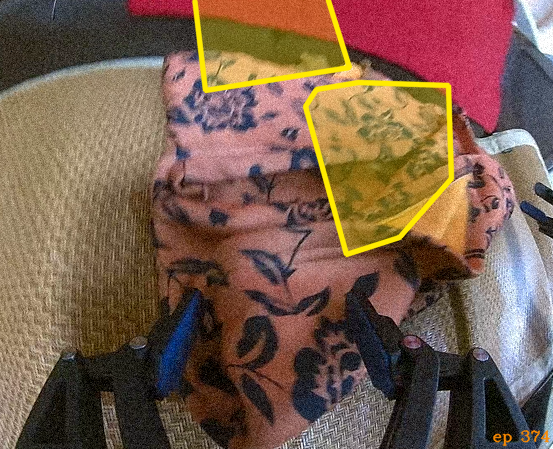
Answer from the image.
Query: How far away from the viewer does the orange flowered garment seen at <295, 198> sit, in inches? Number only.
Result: 7.9
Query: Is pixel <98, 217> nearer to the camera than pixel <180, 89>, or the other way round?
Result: pixel <98, 217>
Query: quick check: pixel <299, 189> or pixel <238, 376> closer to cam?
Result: pixel <238, 376>
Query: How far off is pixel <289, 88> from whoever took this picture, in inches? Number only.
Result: 10.1
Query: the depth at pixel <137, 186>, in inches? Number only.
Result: 6.7
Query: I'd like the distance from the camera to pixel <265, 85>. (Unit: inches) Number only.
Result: 9.6
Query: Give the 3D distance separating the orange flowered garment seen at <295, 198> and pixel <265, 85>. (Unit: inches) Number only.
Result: 5.4
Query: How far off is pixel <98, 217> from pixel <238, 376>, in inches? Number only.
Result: 5.6
